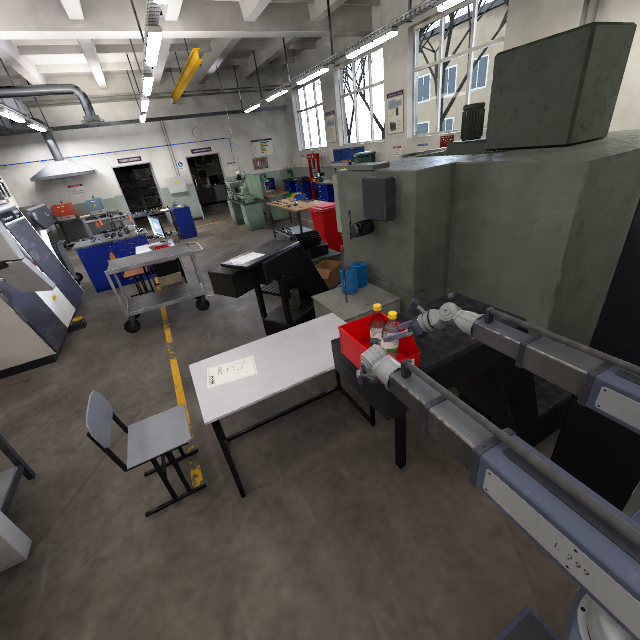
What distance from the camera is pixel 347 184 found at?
9.868ft

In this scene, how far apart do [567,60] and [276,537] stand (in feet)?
11.64

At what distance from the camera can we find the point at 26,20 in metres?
4.79

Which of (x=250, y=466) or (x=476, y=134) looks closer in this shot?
(x=250, y=466)

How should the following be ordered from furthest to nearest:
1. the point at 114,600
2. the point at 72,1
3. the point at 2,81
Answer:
1. the point at 2,81
2. the point at 72,1
3. the point at 114,600

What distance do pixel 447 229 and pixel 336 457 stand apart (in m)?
1.97

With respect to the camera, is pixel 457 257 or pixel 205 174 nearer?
pixel 457 257

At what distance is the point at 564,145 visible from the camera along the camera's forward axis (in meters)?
2.30

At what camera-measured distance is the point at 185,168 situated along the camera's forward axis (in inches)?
436.47

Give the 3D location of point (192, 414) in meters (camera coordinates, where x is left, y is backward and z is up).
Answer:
(1.111, -2.761, -0.823)

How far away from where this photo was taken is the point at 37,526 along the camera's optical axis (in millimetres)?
2038

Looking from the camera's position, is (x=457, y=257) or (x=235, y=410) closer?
(x=235, y=410)

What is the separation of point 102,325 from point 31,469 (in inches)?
105.96

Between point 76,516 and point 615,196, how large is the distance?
393.7 centimetres

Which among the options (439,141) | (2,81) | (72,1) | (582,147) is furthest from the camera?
(2,81)

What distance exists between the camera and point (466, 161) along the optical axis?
2303mm

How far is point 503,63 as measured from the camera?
2.47m

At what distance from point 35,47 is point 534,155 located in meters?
9.87

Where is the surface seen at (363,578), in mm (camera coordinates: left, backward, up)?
(-217, -1579, -1288)

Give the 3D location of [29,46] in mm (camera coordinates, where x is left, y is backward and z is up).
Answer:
(6072, -6626, 5717)

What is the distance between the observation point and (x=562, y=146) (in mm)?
2319

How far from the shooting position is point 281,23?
629.4cm

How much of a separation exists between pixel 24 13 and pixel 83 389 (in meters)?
5.87
